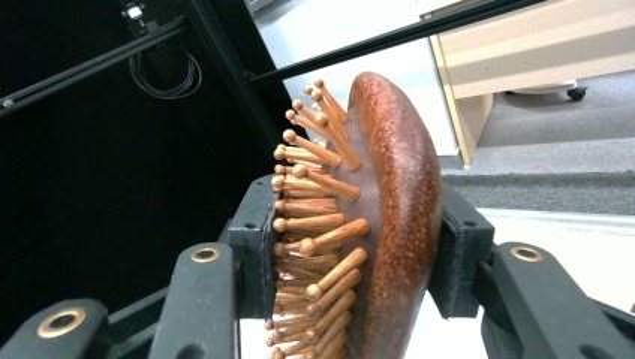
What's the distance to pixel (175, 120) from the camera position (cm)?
133.6 centimetres.

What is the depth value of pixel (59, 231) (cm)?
105.8 centimetres.

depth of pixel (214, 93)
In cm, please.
142.5 centimetres.

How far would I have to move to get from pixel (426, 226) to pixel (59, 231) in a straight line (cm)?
132.6 centimetres.

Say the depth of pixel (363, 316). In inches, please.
3.2 inches.

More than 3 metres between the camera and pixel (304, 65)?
No.

